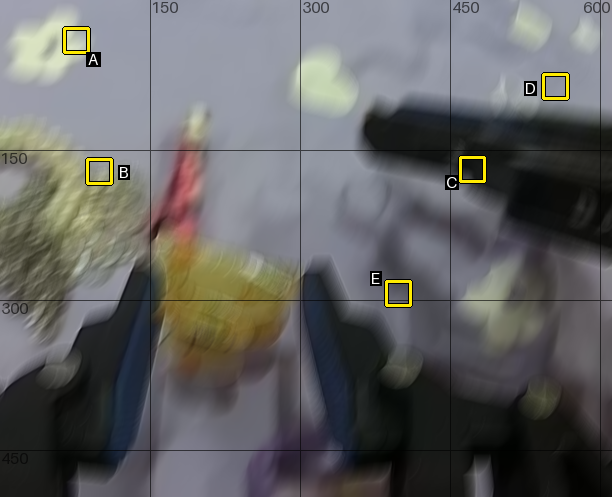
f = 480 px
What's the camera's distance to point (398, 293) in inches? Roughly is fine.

It's 8 inches away.

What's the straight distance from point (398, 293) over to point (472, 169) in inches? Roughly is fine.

They're about 3 inches apart.

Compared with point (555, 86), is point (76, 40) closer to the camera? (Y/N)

Y

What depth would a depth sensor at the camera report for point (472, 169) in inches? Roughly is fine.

Close to 6 inches.

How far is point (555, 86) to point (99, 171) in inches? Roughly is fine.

approx 13 inches

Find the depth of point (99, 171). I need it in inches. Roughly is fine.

Point (99, 171) sits about 7 inches away.

